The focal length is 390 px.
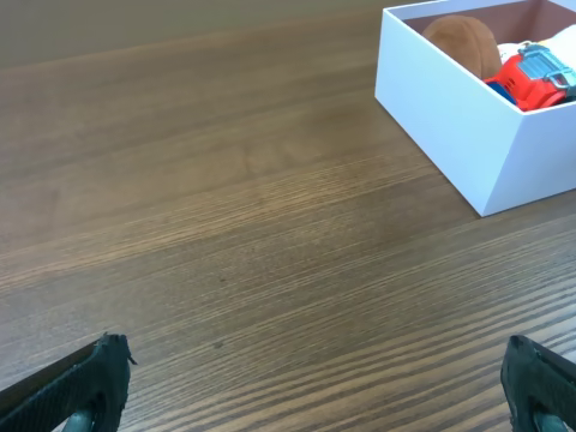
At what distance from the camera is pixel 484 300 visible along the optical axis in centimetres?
24.5

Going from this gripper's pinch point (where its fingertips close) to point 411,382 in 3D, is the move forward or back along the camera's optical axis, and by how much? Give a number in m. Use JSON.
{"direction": "forward", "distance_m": 0.121}

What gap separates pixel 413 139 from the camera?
362mm

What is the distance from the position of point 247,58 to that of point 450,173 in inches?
12.10

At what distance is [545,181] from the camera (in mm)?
282

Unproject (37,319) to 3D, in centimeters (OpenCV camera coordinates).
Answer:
(-16.2, 6.7, 26.4)

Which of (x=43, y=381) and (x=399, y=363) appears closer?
(x=43, y=381)

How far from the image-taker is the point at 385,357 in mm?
226

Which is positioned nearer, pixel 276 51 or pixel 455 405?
pixel 455 405

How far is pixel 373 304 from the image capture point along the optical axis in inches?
9.85

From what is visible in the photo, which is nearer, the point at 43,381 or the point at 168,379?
the point at 43,381

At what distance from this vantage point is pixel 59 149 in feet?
1.285

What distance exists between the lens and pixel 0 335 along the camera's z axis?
0.848 feet

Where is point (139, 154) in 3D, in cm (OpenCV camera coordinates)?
(-13.8, -5.8, 37.7)

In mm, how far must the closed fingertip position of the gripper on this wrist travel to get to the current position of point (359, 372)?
143

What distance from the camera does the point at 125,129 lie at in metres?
0.407

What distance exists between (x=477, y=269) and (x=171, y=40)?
49.7cm

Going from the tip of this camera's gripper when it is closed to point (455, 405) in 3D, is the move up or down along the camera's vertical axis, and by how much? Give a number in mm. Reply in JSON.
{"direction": "down", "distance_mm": 69}

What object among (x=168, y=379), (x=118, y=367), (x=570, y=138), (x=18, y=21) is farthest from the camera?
(x=18, y=21)

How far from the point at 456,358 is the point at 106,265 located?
0.244 m

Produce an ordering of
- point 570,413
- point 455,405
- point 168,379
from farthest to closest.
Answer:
point 168,379 → point 455,405 → point 570,413

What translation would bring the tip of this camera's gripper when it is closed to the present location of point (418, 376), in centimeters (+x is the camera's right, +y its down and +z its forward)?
(6.8, 5.8, 12.2)

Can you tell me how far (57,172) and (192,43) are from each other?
0.270 metres

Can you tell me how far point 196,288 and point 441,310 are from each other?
163mm

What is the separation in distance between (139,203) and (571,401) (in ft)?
1.050

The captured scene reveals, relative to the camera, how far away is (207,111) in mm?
420

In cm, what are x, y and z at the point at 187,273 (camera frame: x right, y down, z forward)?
(-7.0, 4.0, 28.0)
